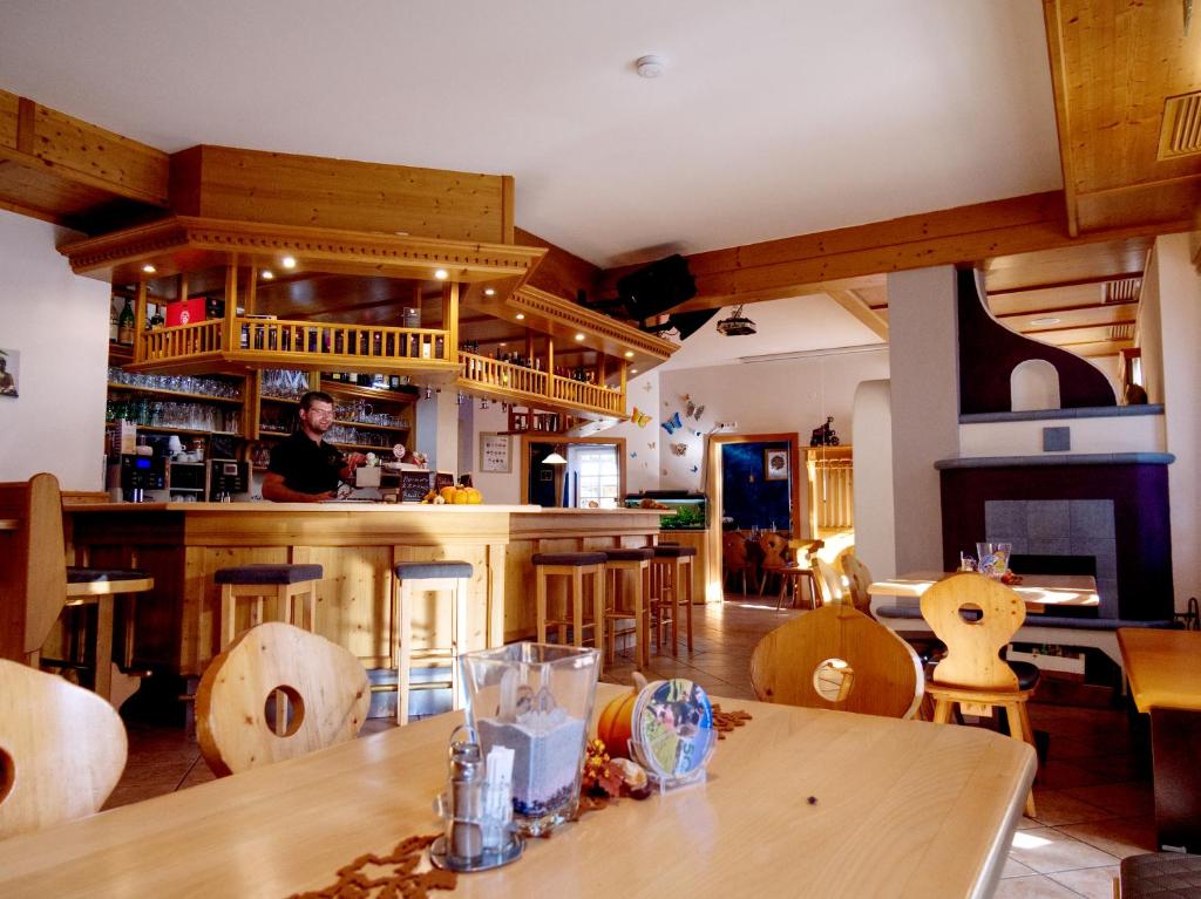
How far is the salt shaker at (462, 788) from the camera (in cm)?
89.3
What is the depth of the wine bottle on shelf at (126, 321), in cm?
642.2
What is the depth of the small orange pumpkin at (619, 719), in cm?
124.2
